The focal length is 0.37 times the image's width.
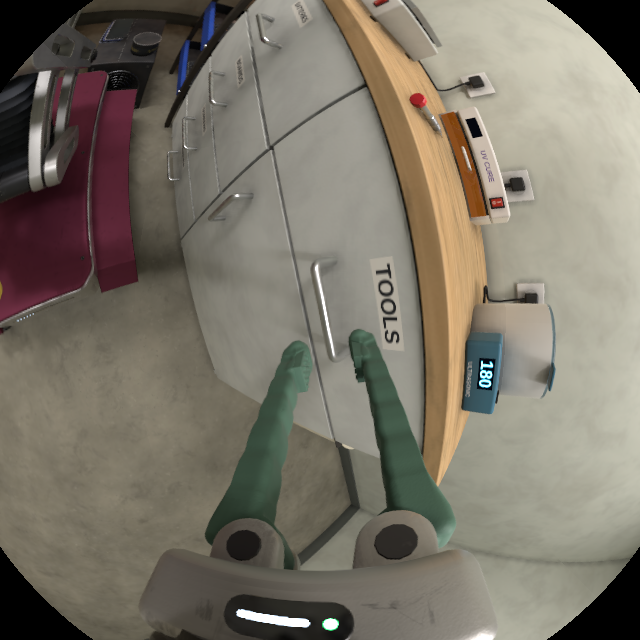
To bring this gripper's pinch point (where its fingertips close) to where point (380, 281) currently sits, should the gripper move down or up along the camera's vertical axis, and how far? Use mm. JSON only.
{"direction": "up", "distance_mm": 59}

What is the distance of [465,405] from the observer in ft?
0.813

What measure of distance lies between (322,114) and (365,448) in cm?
42.2

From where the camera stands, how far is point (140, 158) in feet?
1.622

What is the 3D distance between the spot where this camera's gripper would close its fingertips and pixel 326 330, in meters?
0.061

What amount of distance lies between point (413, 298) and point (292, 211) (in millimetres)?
171

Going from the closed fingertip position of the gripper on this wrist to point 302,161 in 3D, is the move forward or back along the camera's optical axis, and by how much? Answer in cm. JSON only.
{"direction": "forward", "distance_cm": 5.3}

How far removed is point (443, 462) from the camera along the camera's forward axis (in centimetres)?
22.3

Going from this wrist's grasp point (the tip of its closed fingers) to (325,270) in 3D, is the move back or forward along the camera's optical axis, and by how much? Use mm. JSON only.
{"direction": "forward", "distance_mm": 82}

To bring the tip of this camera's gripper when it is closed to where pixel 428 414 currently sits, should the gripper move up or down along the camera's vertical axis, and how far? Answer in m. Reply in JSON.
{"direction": "down", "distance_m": 0.072}

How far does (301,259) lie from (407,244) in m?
0.132

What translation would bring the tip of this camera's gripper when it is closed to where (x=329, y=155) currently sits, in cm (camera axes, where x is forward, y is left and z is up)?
(2.8, -0.2, 19.1)

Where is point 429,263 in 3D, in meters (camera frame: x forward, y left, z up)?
(0.171, -0.087, 0.045)

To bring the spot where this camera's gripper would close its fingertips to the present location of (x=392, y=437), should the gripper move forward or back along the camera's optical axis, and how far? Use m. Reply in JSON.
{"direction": "back", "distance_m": 0.103}

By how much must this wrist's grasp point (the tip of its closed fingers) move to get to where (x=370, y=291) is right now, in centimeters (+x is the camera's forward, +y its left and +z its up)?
(5.1, -4.1, 5.1)

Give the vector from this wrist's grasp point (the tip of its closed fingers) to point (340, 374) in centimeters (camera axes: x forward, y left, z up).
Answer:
(11.6, -1.8, -4.4)

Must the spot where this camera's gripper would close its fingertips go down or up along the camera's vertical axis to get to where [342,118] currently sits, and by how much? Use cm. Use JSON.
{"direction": "up", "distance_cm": 22.3}

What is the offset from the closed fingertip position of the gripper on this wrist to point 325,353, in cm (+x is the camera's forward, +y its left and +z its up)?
(12.3, 0.1, -1.8)

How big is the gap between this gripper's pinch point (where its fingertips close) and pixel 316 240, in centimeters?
13.5

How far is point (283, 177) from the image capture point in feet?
0.823
